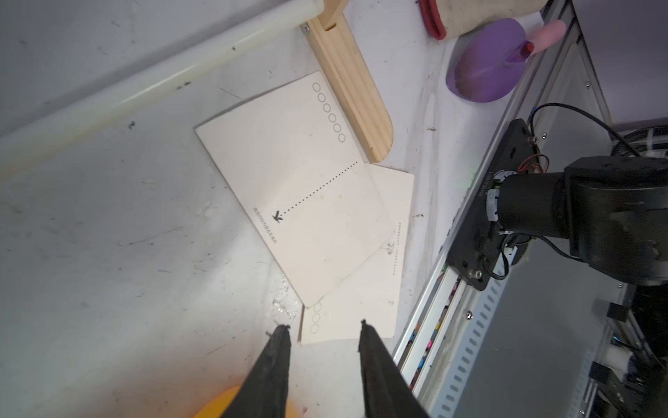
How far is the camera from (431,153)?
0.782 feet

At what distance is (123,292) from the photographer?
136 mm

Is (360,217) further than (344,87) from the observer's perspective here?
Yes

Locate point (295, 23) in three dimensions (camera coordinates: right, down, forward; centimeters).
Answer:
(-2.2, -11.5, 15.8)

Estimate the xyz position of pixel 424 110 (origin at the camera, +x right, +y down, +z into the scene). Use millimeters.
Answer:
(95, -87, 231)

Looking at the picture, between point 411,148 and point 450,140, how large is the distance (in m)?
0.057

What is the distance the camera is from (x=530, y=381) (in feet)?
1.173

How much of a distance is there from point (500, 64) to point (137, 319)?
14.61 inches

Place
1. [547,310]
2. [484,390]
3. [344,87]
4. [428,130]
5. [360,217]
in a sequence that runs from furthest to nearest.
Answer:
[547,310] > [484,390] > [428,130] > [360,217] > [344,87]

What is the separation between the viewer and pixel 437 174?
9.63 inches

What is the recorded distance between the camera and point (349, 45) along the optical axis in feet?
0.583

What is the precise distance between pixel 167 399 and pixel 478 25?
40.2 cm

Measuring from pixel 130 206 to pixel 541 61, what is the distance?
0.489 meters

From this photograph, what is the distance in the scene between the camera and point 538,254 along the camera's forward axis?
0.348m

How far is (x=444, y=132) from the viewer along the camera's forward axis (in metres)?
0.246

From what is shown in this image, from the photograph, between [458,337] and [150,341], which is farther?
[458,337]

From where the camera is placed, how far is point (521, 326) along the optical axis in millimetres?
336

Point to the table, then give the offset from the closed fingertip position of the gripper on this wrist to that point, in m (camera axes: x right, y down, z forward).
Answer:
(108, 235), offset (-0.124, -0.035, 0.036)
